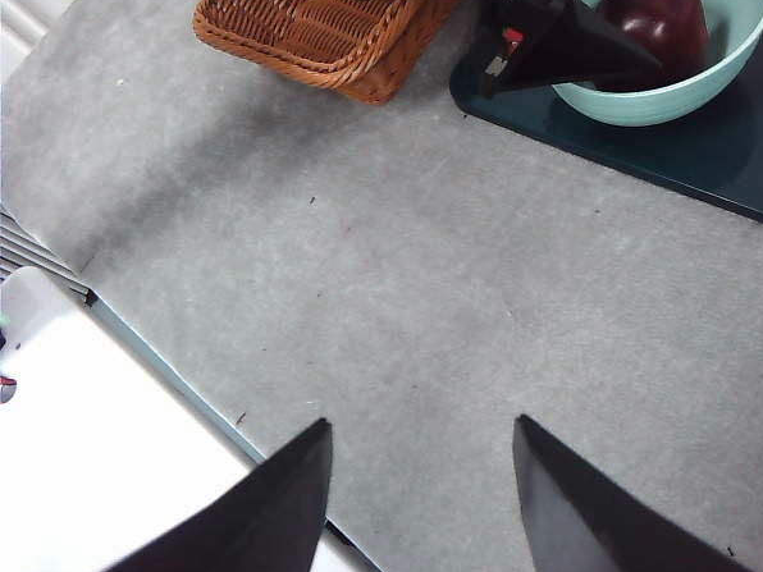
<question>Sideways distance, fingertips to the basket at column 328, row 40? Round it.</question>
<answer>Left: 7 centimeters.</answer>
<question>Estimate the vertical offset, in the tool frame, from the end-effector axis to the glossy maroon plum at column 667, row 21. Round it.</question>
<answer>Up: 10 centimeters.</answer>
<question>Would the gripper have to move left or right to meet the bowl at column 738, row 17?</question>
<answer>Right.</answer>
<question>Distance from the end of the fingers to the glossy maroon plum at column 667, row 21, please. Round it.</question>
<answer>26 centimeters.</answer>
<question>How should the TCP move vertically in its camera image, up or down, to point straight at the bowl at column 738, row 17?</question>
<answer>Up.</answer>
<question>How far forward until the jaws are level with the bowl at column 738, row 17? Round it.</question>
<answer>23 centimeters.</answer>
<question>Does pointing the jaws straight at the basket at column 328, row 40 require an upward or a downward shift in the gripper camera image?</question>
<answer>Up.</answer>
